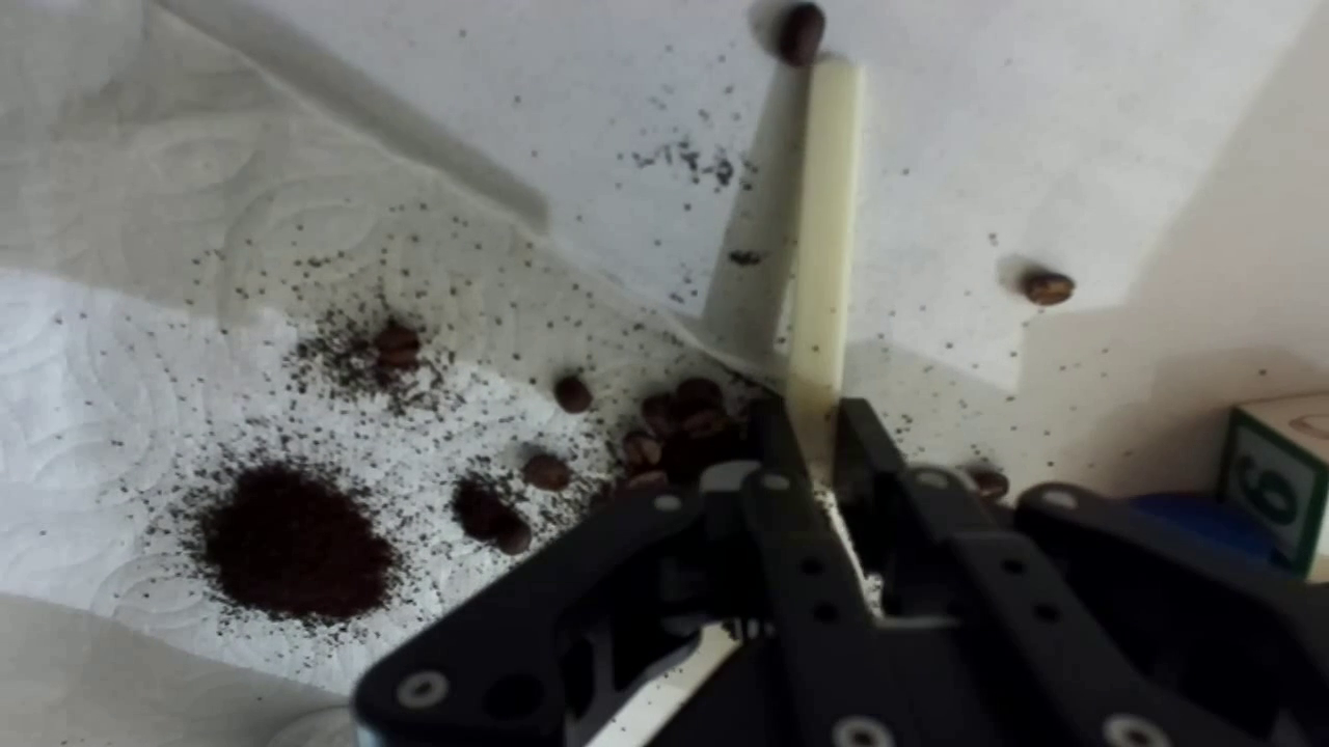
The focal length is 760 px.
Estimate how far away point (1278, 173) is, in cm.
15.7
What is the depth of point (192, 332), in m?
0.16
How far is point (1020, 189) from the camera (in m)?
0.16
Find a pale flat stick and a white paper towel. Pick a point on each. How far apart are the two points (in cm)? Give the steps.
Pale flat stick: pixel (826, 228), depth ≈ 15.6 cm
White paper towel: pixel (62, 353), depth ≈ 16.5 cm
Gap across the image ≈ 16.6 cm
Depth gap = 16.5 - 15.6 = 0.9 cm
Straight-line distance = sqrt(gap across the image^2 + depth gap^2) = sqrt(16.6^2 + 0.9^2) = 16.6 cm
